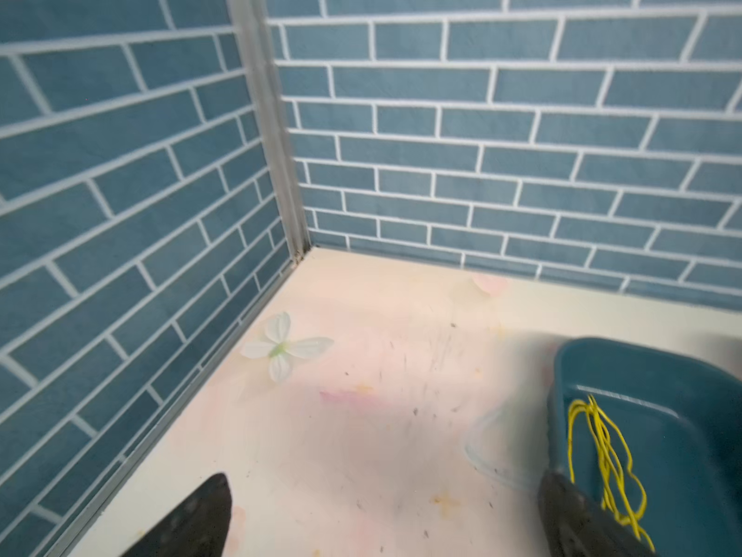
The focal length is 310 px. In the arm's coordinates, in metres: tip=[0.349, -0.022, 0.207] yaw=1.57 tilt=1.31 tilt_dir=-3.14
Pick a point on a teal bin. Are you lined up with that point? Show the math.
Teal bin: at (738, 500)
Where the gripper would land if lowered vertically: below the picture
Offset right in the picture ≈ 0.297 m
Offset up in the picture ≈ 0.051 m
Picture right, in the arm's axes = (cos(yaw), sin(yaw)) = (cos(1.57), sin(1.57)) = (0.001, 1.000)
Picture up, in the arm's axes = (-sin(yaw), cos(yaw)) = (-1.000, 0.001)
Move = offset right × picture right + offset up × picture up = 0.297 × (0.001, 1.000) + 0.051 × (-1.000, 0.001) = (-0.051, 0.297) m
New position = tip + move = (0.349, -0.022) + (-0.051, 0.297) = (0.298, 0.275) m
Length of the move = √((-0.051)² + 0.297²) = 0.301 m
Lined up (within 0.02 m)? 0.301 ≥ 0.02, so no
